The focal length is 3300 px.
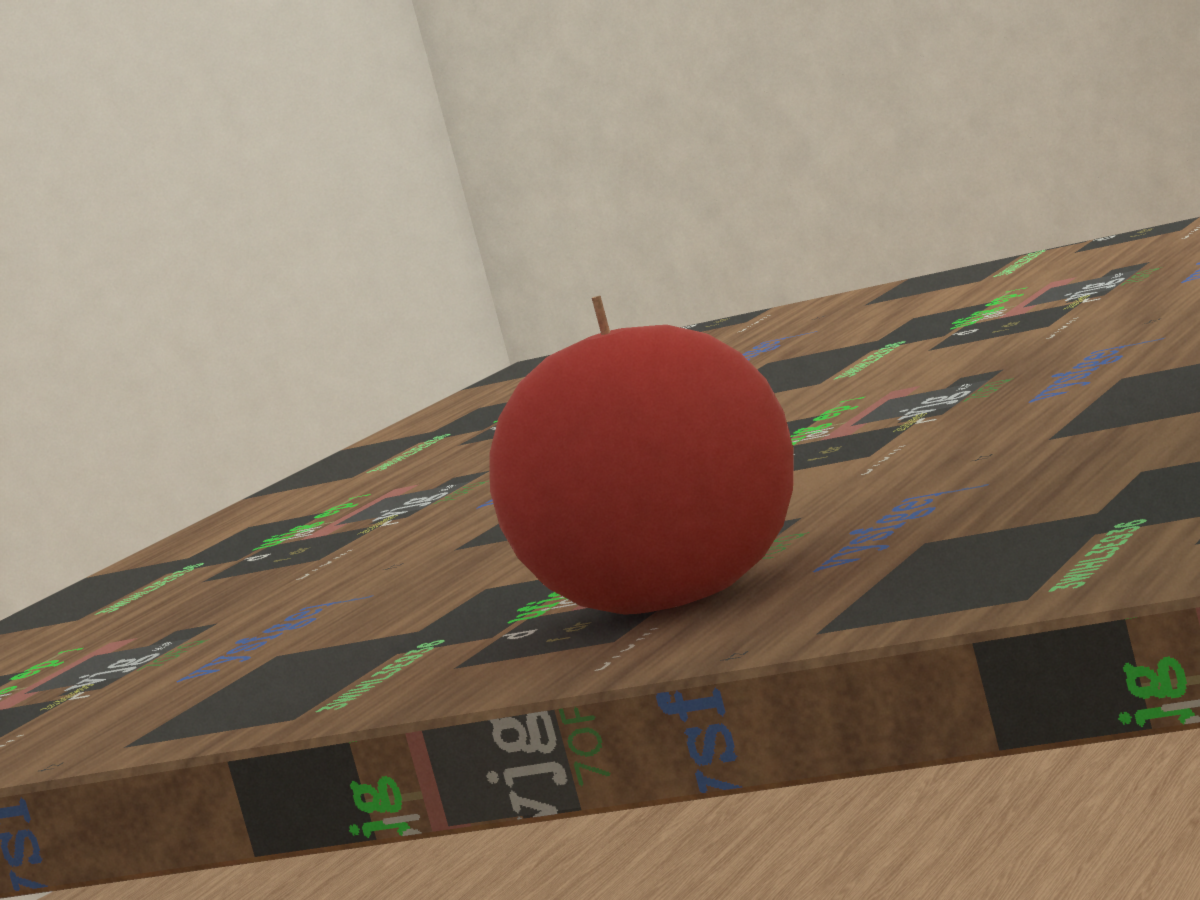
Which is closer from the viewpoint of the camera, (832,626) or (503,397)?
(832,626)

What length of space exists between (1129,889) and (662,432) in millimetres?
2239

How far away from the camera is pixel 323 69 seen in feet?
15.155

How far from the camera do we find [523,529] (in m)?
0.858

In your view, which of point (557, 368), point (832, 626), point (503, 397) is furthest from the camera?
point (503, 397)

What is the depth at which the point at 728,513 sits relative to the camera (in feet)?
2.780

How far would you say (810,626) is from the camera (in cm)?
81.0

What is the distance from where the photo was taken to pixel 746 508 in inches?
33.50

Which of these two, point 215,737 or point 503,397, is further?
point 503,397

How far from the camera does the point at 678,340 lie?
862 mm

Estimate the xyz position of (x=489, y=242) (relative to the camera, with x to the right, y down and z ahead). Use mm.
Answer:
(-161, -302, 4803)

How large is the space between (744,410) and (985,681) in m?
0.126

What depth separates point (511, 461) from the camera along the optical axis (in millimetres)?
857

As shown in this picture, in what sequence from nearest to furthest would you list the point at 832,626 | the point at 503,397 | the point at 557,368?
the point at 832,626 < the point at 557,368 < the point at 503,397

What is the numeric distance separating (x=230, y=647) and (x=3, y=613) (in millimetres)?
3166

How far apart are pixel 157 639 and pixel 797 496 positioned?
0.212m

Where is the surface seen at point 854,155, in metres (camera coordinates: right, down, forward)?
(0.336, -0.389, 4.359)

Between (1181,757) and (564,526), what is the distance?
261.2 centimetres

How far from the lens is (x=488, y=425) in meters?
1.368

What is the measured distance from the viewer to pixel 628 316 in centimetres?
467.7

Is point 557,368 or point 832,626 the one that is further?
point 557,368

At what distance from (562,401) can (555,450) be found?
1.3 centimetres

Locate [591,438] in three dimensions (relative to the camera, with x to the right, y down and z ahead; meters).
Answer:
(-0.002, -0.003, 0.842)
